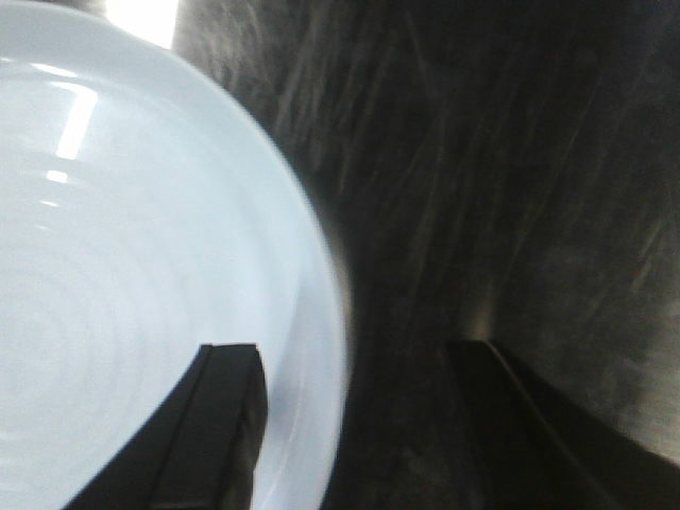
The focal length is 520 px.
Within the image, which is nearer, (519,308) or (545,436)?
(545,436)

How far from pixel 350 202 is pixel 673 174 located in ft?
0.282

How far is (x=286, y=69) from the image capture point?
0.489ft

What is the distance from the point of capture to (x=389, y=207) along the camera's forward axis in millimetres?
147

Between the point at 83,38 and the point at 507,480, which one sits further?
the point at 83,38

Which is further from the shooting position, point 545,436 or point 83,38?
point 83,38

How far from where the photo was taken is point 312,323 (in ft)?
0.462

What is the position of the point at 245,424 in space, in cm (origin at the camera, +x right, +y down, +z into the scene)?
(-1.5, 3.1, 8.6)

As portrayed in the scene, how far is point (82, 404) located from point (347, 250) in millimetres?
83

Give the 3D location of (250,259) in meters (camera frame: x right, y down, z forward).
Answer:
(-0.024, 0.006, 0.144)

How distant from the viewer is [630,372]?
5.50 inches

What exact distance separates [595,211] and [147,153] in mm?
124

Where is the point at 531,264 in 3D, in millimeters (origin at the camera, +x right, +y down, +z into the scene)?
(52, 7, 143)

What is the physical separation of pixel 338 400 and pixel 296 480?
0.023m

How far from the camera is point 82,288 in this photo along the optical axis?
5.74 inches

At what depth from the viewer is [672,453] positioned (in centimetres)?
13.8

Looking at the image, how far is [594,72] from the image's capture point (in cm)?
14.4

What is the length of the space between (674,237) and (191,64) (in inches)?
5.48

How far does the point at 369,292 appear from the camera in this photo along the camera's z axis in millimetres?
147

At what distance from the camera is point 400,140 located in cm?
14.8

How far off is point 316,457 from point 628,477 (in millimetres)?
88
